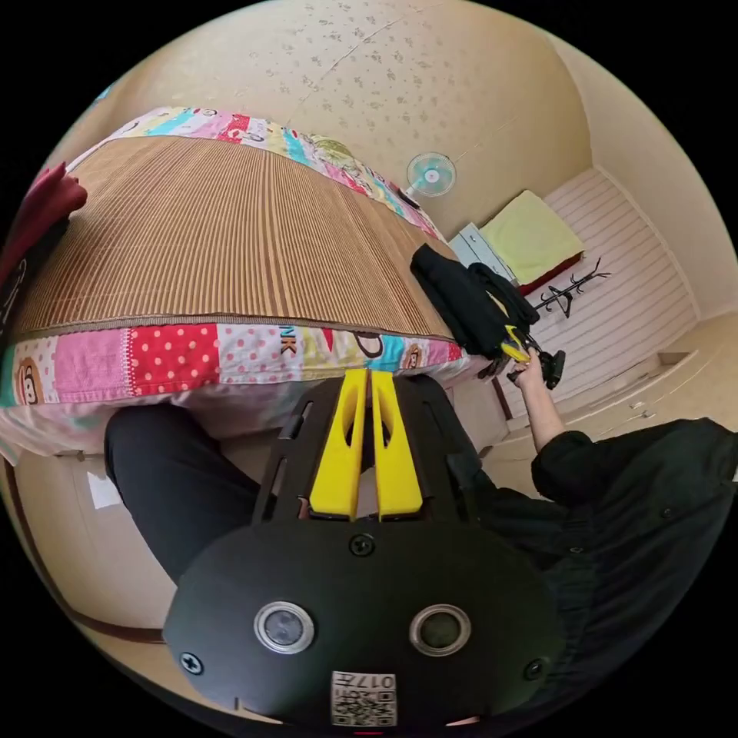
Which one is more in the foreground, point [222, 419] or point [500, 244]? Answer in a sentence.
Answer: The closer one is point [222, 419].
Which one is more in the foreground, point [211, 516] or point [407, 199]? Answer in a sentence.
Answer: The closer one is point [211, 516].
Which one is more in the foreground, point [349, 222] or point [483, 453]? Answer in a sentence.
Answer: The closer one is point [349, 222].
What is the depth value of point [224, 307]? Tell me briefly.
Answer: Approximately 247 mm.
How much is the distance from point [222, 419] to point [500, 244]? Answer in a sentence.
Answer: The distance is about 2957 mm.
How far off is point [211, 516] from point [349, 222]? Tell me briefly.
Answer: Roughly 815 mm in a straight line.
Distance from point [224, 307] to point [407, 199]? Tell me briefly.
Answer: Roughly 1844 mm in a straight line.
